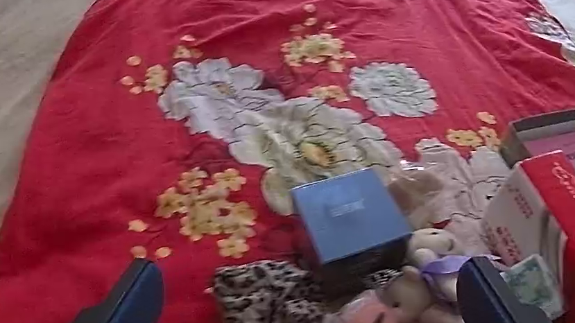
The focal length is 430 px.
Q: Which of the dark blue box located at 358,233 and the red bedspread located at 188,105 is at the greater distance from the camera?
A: the red bedspread
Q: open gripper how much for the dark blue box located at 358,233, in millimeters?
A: about 78 millimeters
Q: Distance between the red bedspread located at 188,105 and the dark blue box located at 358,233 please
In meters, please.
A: about 0.268 meters
